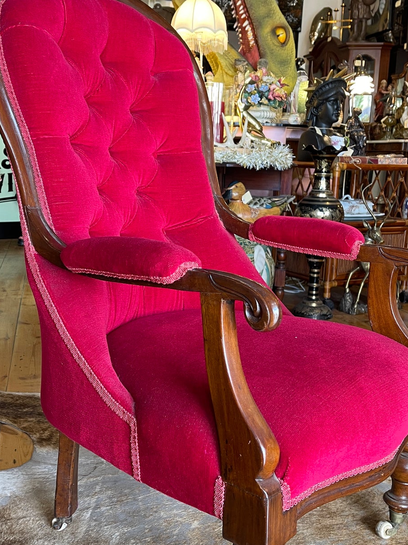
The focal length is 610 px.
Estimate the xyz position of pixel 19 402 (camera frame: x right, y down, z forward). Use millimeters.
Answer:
(-604, 426, 1979)

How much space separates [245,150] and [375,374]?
7.72 feet

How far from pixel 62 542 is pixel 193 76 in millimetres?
1095

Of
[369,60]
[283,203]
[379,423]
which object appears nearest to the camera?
[379,423]

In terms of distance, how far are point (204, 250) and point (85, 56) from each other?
1.61 feet

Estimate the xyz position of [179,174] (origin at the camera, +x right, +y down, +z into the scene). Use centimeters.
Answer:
(-6, -23, 144)

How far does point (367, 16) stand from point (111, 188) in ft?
23.2

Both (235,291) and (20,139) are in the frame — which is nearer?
(235,291)

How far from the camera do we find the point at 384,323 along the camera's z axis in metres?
1.25

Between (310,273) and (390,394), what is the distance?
6.28 ft

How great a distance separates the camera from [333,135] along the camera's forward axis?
2740 millimetres

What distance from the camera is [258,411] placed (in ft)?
2.72

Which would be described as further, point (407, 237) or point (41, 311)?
point (407, 237)

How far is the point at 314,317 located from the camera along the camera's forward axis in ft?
9.55

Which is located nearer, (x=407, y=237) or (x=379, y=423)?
(x=379, y=423)

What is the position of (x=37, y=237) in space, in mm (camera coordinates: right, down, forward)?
(-296, -61, 1073)

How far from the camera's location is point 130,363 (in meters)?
1.06

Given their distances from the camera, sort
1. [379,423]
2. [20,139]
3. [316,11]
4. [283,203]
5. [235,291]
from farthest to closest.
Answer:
1. [316,11]
2. [283,203]
3. [20,139]
4. [379,423]
5. [235,291]

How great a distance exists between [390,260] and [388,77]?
6.41m

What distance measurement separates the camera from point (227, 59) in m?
5.25

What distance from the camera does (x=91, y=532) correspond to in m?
1.31

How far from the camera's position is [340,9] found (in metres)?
8.22

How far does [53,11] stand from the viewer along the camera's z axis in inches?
45.8
